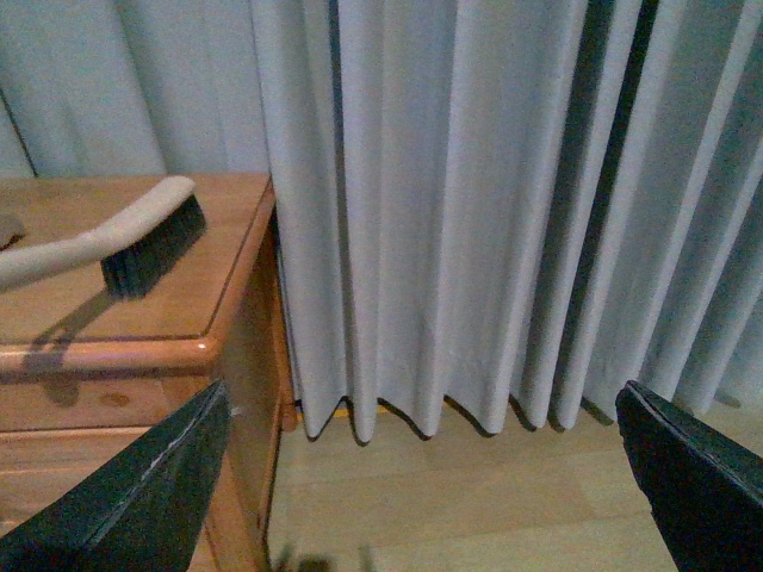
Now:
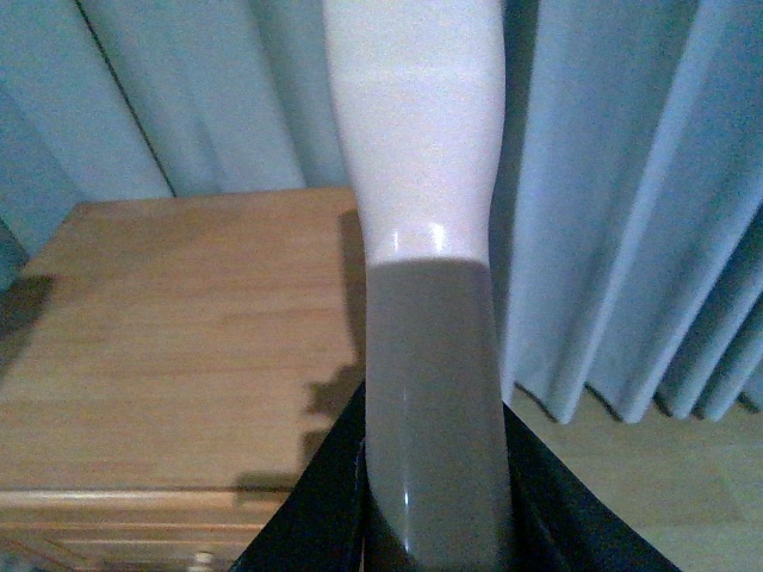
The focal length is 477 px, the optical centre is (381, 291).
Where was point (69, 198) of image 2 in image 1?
out of view
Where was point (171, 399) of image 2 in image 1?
out of view
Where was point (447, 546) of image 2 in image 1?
out of view
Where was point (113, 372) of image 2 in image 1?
out of view
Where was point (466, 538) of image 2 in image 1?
out of view
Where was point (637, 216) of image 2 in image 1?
[452, 201]
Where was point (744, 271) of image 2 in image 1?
[556, 264]
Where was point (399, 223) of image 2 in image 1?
out of view
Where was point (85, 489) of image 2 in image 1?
out of view
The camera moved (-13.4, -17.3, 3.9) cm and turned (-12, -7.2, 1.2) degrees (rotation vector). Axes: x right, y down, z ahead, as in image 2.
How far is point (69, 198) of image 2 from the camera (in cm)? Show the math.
In image 1: out of view, so can't triangulate
Depth by eye ≈ 68.4 cm
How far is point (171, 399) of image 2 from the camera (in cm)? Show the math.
In image 1: out of view, so can't triangulate
Depth by eye ≈ 41.3 cm
